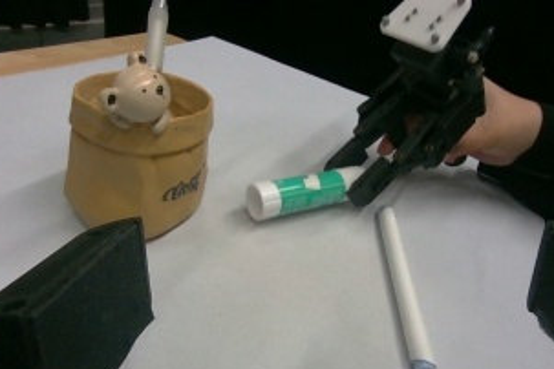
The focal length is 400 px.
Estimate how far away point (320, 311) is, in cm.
23.0
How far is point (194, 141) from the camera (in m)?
0.23
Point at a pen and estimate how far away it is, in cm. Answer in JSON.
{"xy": [415, 335], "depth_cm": 21.9}
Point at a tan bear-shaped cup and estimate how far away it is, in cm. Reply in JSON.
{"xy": [136, 176], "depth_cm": 20.9}
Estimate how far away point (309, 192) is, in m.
0.28
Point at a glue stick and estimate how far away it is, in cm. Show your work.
Location: (280, 196)
Edges: (303, 176), (308, 208)
Apparent size = √((308 - 303)² + (208 - 176)²) = 32 px
Real size ≈ 2.3 cm
Depth = focal length · real size / apparent size = 400 · 2.3 / 32 = 28.7 cm
